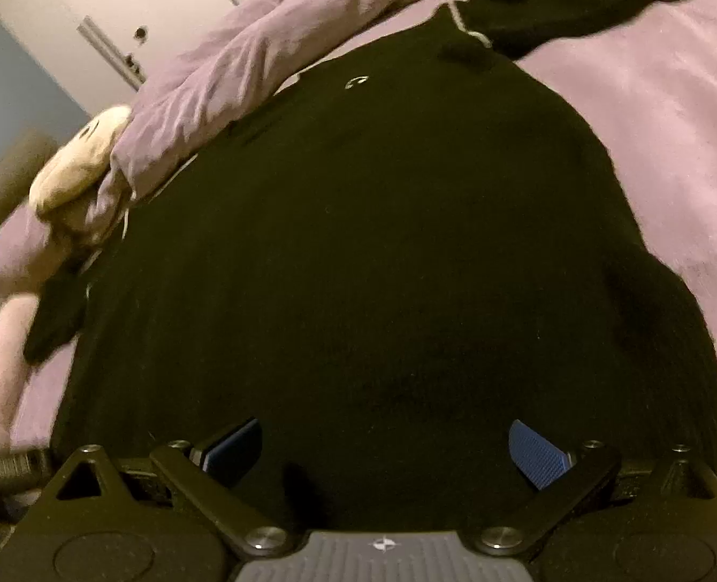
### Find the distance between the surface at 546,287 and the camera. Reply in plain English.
Along the camera's viewing axis, the surface at 546,287 is 5.6 in out.

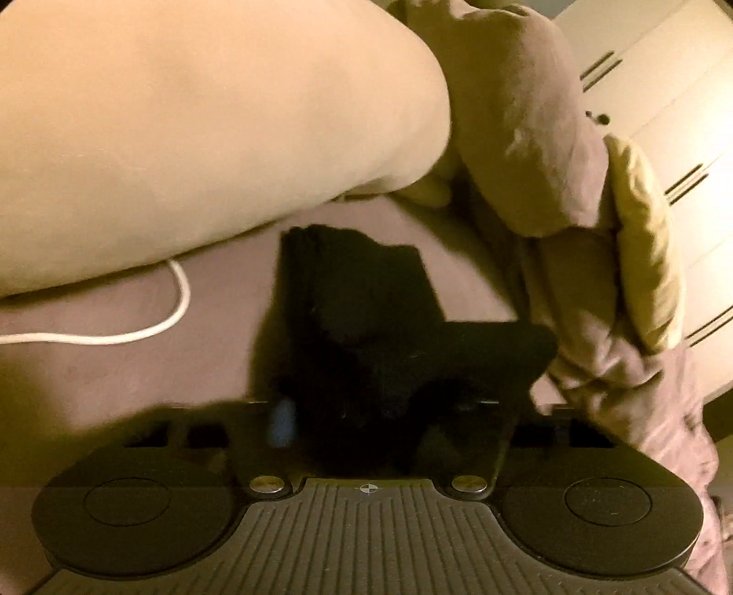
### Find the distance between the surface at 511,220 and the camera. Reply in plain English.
Along the camera's viewing axis, the surface at 511,220 is 12.2 in out.

